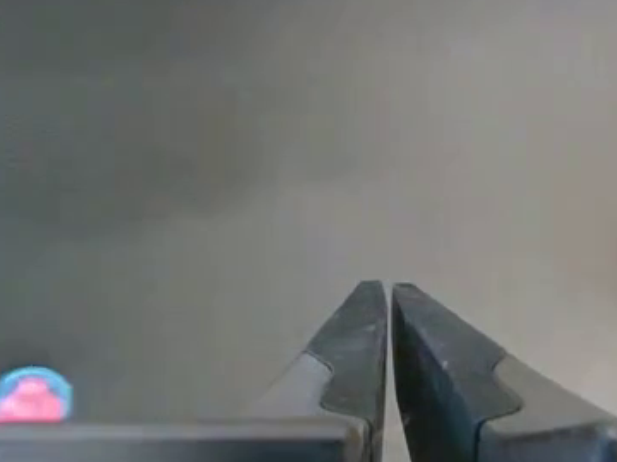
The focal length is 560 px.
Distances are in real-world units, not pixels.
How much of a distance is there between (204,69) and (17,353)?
0.104 m

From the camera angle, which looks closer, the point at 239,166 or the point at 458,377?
the point at 458,377

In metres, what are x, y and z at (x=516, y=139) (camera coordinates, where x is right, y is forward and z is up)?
(0.077, 0.201, 0.034)

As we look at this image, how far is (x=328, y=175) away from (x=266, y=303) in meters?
0.049

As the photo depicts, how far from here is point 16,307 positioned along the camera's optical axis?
0.564 feet

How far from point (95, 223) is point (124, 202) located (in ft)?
0.034

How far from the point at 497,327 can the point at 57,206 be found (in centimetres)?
17.0

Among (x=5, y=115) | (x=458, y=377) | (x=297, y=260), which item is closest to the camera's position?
(x=458, y=377)

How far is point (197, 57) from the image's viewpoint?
0.532 ft

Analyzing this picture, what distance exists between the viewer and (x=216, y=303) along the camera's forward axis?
188 mm

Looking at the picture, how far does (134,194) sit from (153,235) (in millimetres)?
14

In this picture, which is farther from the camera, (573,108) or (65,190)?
(573,108)

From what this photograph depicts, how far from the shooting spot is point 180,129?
0.167m

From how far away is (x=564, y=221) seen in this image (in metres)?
0.218

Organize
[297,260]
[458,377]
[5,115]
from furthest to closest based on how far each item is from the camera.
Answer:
[297,260]
[5,115]
[458,377]

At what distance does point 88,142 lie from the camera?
16.2 centimetres

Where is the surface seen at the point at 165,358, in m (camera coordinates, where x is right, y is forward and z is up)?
(-0.047, 0.190, -0.043)

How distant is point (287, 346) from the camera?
7.86 inches

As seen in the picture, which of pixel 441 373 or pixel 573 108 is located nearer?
pixel 441 373

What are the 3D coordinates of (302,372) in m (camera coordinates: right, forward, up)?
(-0.001, 0.070, -0.017)

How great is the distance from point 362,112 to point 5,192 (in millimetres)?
109

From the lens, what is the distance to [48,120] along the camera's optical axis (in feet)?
0.518

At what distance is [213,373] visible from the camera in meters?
0.196
